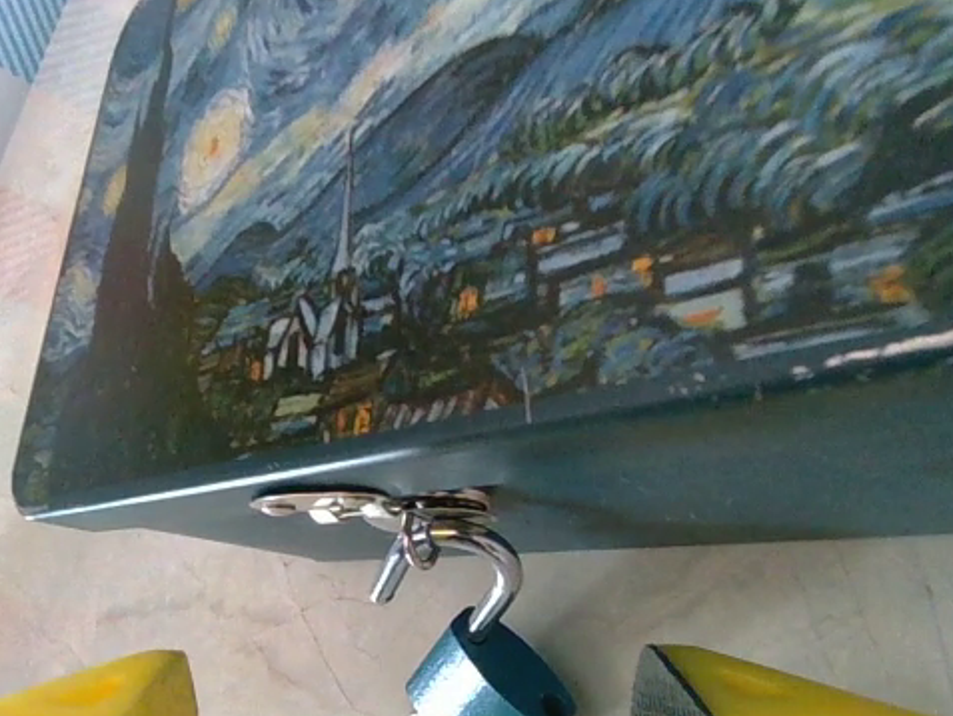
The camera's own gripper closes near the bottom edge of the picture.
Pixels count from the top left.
**Forward gap along the gripper's axis between gripper tips and the tin at x=572, y=211?**
~0.7 cm

**Estimate the sideways and vertical offset of the hasp at x=374, y=503 from the gripper's line of sight.**
left: 0.5 cm, up: 1.4 cm

**Is the arm lined up on the tin at x=572, y=211, give or take 3.9 cm? Return a boolean.**
false

**Forward distance along the gripper's axis, fingertips to the hasp at x=374, y=503?**
~1.8 cm

